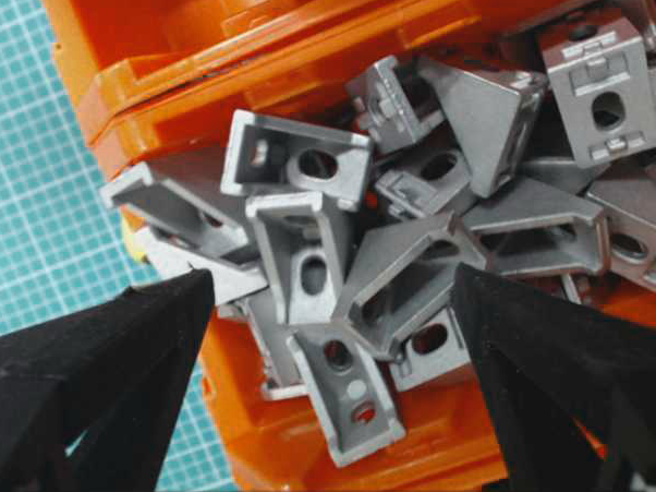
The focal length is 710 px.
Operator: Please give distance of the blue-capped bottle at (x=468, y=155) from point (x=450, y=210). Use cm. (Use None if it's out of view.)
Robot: None
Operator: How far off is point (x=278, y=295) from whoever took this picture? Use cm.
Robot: Approx. 18.7 cm
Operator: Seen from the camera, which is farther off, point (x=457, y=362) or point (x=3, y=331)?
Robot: Point (x=3, y=331)
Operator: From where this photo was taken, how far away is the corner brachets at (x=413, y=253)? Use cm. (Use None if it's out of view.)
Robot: Approx. 17.3 cm
